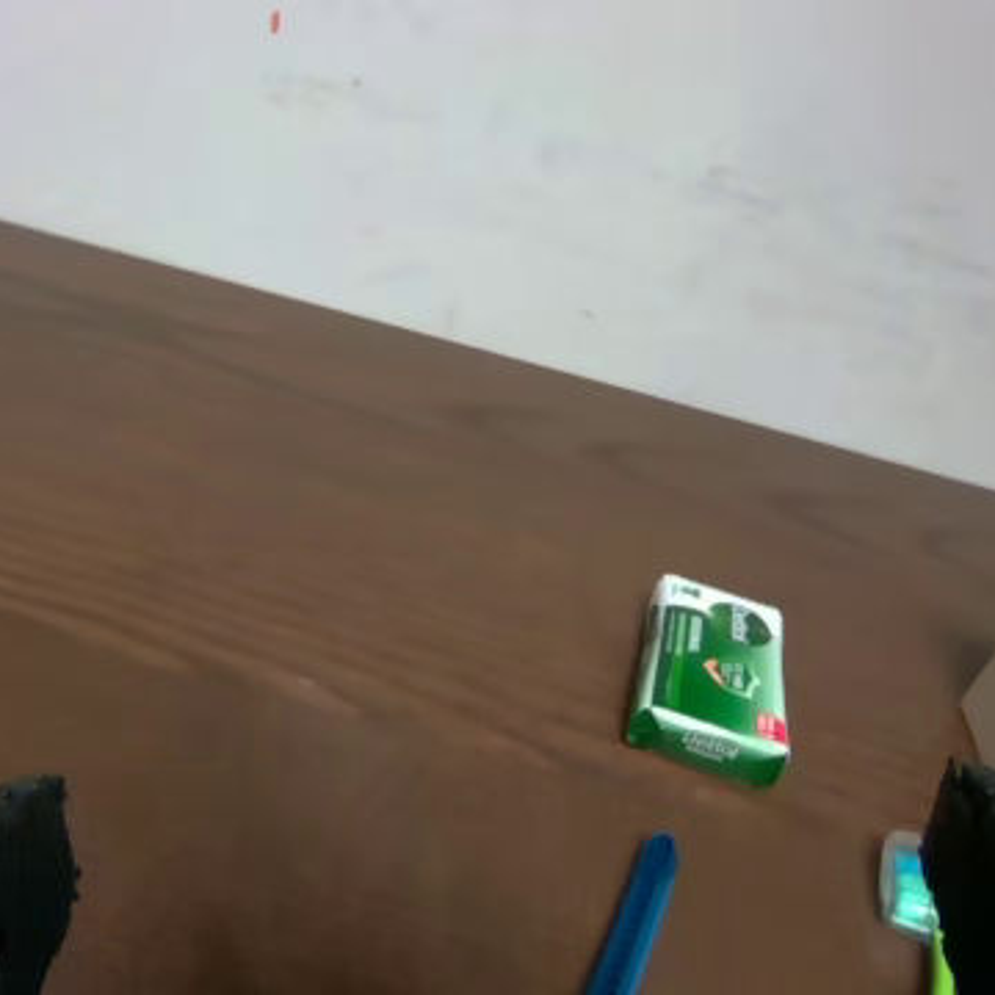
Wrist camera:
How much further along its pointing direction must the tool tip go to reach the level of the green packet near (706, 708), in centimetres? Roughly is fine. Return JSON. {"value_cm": 19}
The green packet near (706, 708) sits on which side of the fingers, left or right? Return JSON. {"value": "right"}
